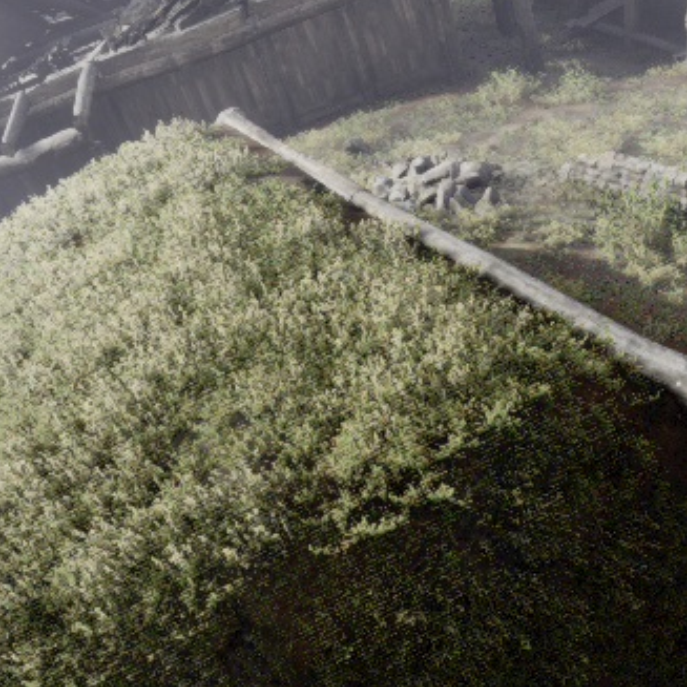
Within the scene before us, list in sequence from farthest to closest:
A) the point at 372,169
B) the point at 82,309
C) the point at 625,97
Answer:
the point at 625,97, the point at 372,169, the point at 82,309

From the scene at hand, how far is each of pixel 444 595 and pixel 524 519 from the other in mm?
642

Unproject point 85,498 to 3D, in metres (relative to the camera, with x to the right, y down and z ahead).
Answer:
(-1.67, 1.02, 4.23)

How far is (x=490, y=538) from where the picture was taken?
153 inches

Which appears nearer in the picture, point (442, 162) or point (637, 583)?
point (637, 583)

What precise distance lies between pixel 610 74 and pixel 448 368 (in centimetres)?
1690

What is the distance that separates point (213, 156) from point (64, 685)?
6.08 meters

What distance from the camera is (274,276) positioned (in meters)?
5.66

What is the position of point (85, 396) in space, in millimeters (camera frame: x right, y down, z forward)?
(-1961, 414, 5011)

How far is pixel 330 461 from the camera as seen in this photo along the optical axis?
400cm

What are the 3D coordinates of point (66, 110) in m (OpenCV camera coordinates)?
(-8.07, -6.67, 19.79)

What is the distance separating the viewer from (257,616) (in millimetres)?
3804

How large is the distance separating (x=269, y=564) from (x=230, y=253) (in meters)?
2.96

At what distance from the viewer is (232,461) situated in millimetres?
4309

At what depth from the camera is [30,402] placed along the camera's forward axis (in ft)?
17.4

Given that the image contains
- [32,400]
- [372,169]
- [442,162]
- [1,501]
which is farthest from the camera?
[372,169]

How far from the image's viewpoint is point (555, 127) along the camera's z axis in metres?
15.5

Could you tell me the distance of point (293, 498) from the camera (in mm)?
4007

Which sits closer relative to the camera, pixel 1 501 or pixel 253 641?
pixel 253 641

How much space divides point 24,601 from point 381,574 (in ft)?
7.15

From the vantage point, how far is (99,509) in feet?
14.2

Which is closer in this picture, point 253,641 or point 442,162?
point 253,641

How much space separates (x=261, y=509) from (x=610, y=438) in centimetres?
215
